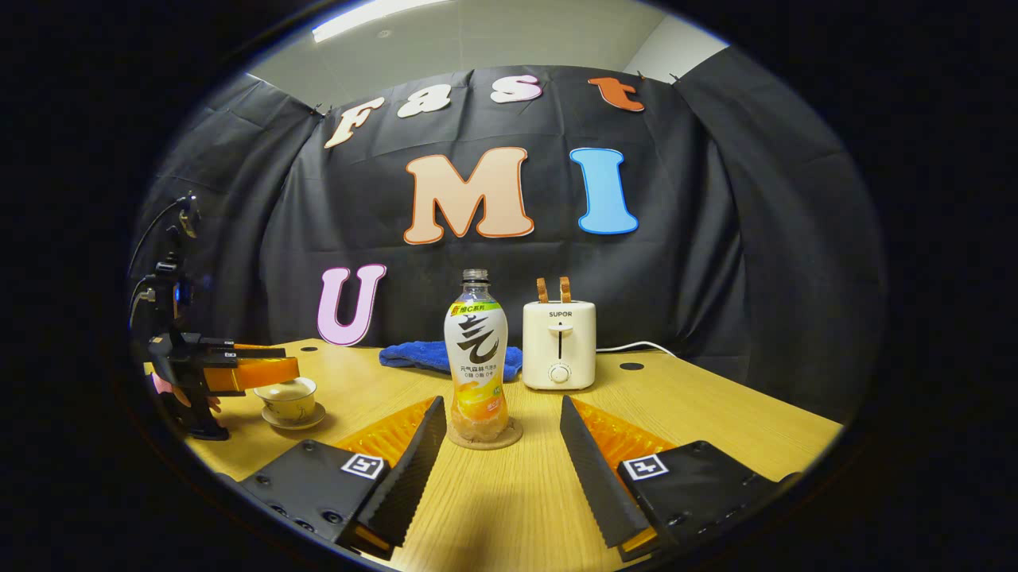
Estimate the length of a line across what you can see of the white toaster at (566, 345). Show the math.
Real size ≈ 12.4 cm
Edge pixels: (522, 345), (595, 345)
Apparent size = 595 - 522 = 73 px
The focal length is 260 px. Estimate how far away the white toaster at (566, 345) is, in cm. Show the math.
Distance from the camera = focal length * real size / apparent size = 260 * 12.4 / 73 = 44.2 cm
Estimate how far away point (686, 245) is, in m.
0.702
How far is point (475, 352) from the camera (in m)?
0.238
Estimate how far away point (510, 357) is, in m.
0.571
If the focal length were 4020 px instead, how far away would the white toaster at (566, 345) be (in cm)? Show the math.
Distance from the camera = focal length * real size / apparent size = 4020 * 12.4 / 73 = 682.8 cm
